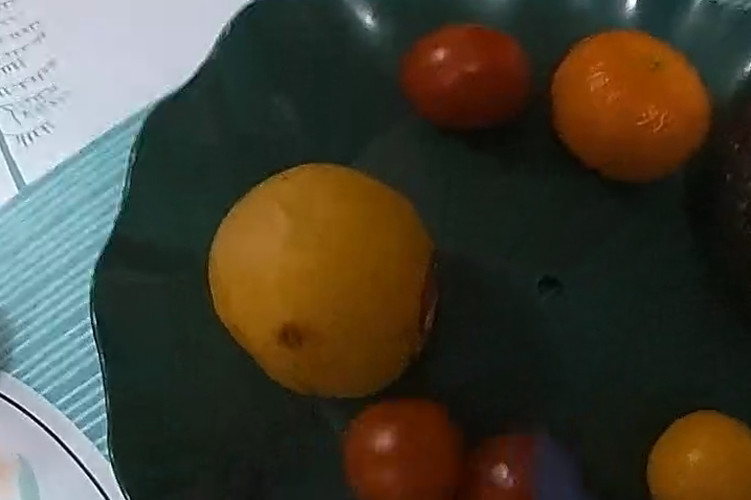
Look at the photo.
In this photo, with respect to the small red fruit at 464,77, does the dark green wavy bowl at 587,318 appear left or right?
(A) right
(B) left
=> (A) right
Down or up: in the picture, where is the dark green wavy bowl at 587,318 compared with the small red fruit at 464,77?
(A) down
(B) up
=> (A) down
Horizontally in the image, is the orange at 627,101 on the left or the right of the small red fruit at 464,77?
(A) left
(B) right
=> (B) right
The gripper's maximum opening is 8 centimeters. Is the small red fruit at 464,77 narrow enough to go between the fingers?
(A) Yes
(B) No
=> (A) Yes
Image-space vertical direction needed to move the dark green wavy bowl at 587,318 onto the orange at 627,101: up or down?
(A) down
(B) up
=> (B) up
